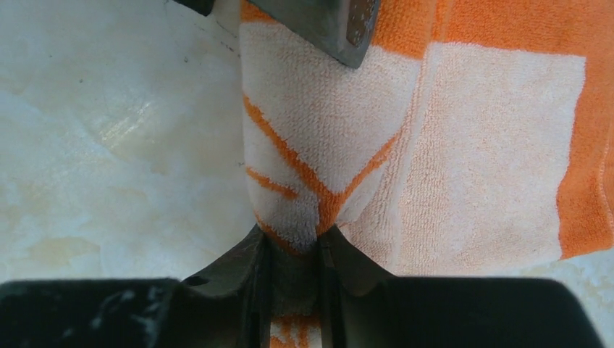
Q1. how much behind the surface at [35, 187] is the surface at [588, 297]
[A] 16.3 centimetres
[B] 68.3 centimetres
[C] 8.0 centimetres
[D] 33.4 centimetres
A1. A

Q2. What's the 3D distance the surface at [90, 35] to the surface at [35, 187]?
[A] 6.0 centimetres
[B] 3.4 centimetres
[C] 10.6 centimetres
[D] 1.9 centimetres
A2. A

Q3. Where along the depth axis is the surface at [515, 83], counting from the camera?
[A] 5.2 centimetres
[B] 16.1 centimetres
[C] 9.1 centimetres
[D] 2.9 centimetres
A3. B

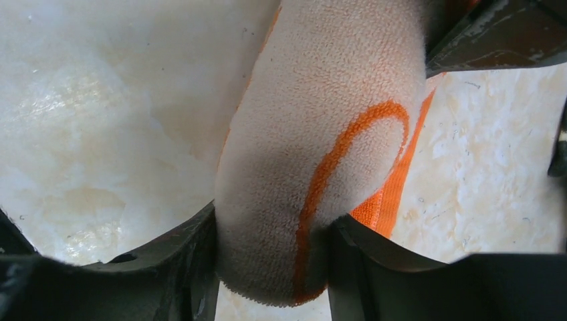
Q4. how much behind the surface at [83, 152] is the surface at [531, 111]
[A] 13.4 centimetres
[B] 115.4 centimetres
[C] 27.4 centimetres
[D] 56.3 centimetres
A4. A

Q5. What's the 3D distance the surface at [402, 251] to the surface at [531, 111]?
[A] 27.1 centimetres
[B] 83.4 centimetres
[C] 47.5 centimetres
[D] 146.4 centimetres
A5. A

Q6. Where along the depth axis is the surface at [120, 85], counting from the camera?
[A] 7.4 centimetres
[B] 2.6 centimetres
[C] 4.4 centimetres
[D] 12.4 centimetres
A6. D

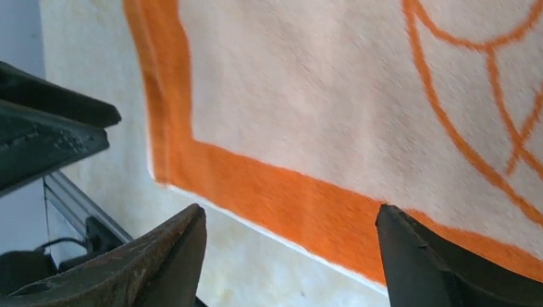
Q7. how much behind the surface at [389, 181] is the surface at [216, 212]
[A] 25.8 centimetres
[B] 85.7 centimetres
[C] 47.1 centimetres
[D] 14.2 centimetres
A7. D

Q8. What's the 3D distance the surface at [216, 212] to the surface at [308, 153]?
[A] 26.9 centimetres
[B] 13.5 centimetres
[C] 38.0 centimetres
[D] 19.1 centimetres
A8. B

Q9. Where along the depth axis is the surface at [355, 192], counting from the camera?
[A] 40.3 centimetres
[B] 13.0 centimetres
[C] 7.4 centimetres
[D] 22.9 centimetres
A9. D

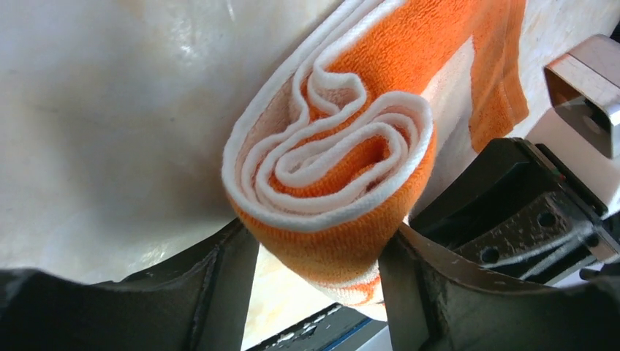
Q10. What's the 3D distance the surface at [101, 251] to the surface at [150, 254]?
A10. 1.8 centimetres

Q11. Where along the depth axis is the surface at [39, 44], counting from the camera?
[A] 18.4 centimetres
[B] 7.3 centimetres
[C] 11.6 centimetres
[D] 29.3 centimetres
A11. B

